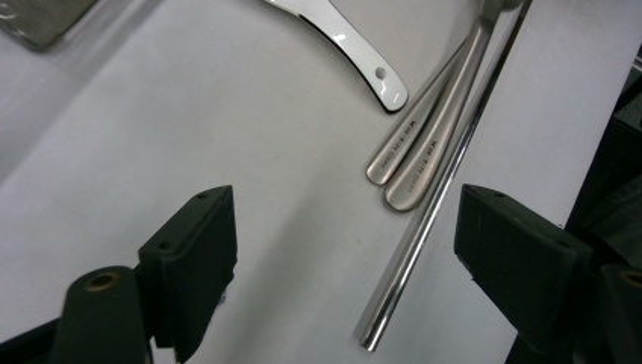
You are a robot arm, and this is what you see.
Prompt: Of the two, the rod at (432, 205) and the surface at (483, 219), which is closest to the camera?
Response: The surface at (483, 219)

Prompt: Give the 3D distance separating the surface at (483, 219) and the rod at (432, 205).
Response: Around 7.7 cm

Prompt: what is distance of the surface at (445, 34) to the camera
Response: Around 18.6 cm

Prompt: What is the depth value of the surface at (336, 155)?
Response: Around 16.6 cm

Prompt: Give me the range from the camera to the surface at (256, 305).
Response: Around 14.8 cm

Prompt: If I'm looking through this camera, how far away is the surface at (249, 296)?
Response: Around 14.9 cm

